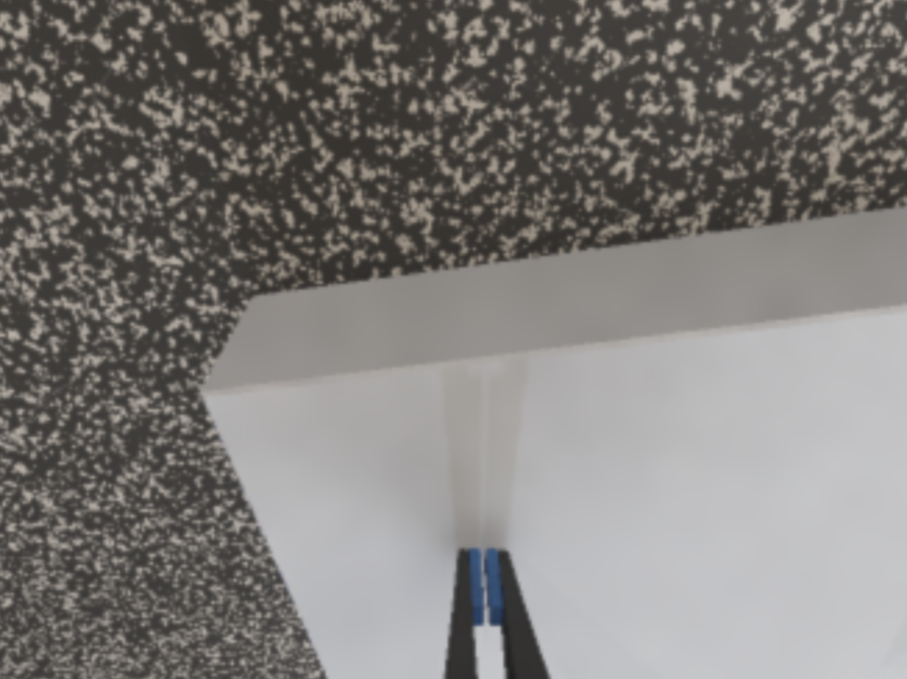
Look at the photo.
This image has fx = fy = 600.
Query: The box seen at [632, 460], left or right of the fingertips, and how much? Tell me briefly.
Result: 0.026 m to the right, roughly.
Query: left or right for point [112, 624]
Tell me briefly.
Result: From what I can see, left.
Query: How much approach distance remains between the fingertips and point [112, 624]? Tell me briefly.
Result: Around 0.044 m to go.
